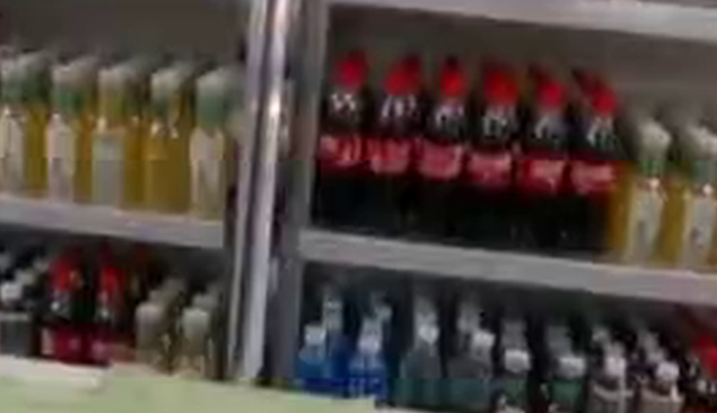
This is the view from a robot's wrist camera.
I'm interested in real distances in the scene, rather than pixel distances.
As the crow flies, the spot at pixel (650, 235) to the spot at pixel (308, 104) is fifty-one centimetres.
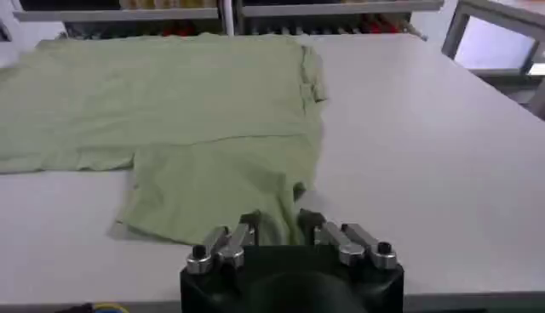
As the crow flies, the spot at pixel (508, 68) to the spot at pixel (433, 162) is two hundred forty-three centimetres.
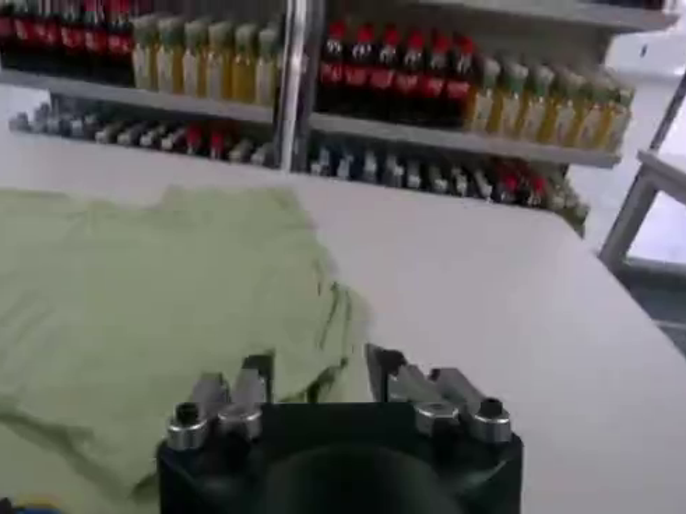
As the crow flies, the spot at pixel (590, 439) to the spot at pixel (18, 155) is seventy-four centimetres.
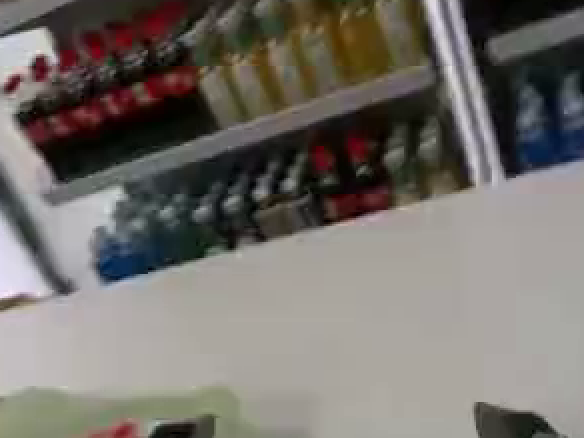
As the crow flies, the spot at pixel (511, 11) to the spot at pixel (403, 119) is thirty-five centimetres.
